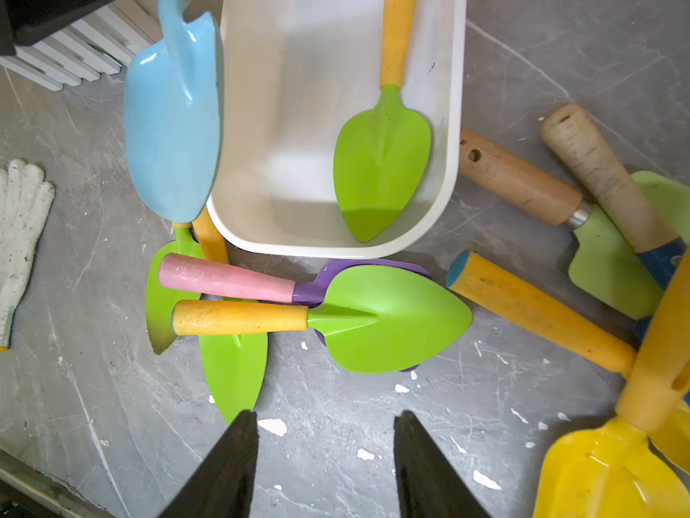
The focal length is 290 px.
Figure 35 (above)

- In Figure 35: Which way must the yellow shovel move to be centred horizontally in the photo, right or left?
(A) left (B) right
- A
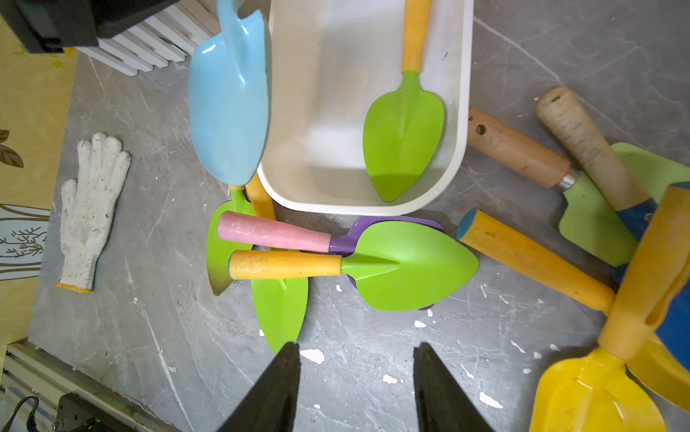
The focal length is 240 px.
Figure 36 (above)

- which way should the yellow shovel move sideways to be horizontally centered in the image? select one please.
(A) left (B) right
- A
